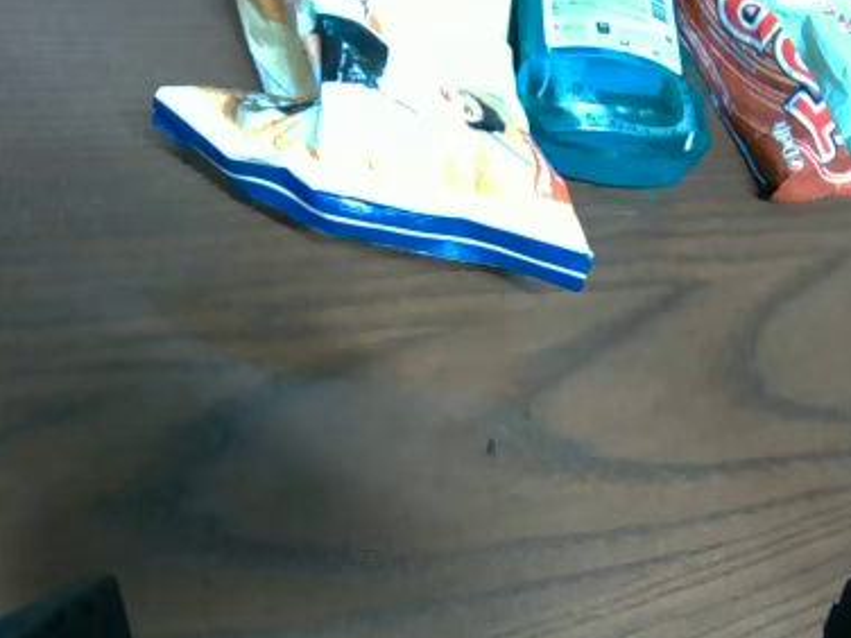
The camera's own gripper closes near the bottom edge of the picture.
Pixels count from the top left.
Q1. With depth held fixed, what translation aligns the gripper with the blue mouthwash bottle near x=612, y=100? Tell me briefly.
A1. Approximately 5.2 centimeters to the right and 3.8 centimeters up.

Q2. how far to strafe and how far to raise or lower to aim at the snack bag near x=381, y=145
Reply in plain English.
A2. 2.5 centimeters to the left and 3.6 centimeters up, then it's aligned.

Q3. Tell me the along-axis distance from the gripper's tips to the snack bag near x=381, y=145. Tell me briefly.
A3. The snack bag near x=381, y=145: 13.4 centimeters.

